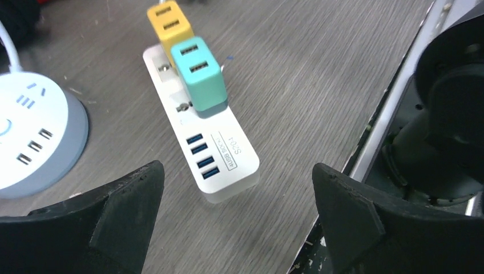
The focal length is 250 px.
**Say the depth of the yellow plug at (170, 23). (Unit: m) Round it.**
0.18 meters

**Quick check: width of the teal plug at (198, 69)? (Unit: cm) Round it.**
3 centimeters

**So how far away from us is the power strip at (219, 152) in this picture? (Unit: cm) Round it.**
18 centimeters

